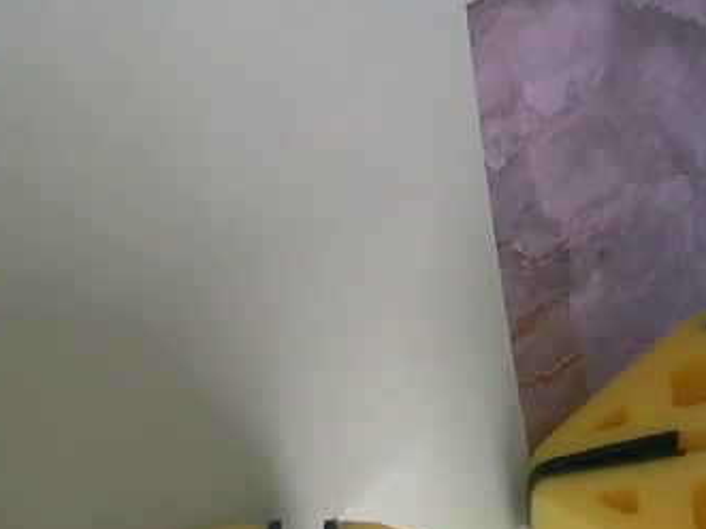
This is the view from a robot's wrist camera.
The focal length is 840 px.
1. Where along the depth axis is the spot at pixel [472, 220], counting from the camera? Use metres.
0.112 m.
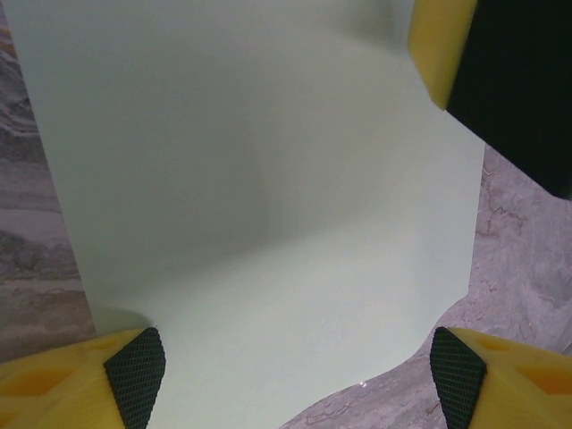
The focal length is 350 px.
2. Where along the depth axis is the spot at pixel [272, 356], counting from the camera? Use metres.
0.122 m.
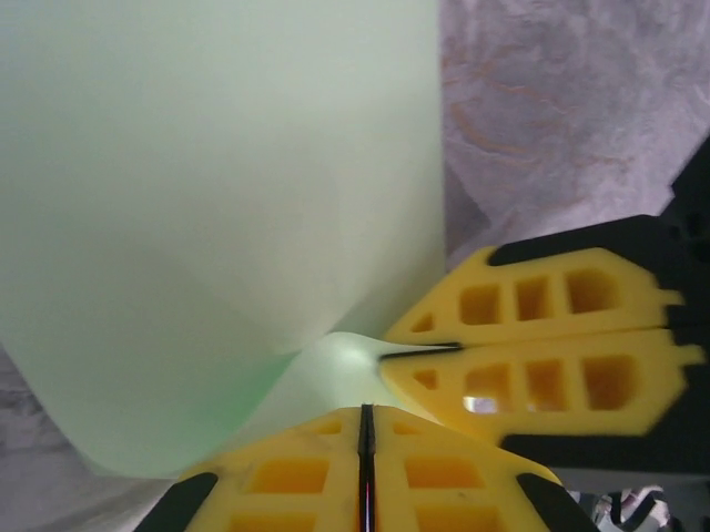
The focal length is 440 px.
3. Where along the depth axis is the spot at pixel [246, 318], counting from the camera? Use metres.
0.089 m.
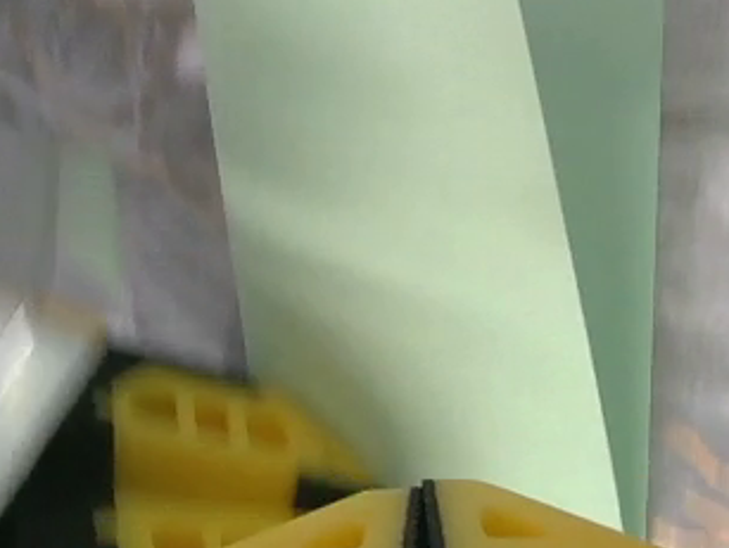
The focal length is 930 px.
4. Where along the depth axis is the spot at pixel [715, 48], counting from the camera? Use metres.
0.153 m.
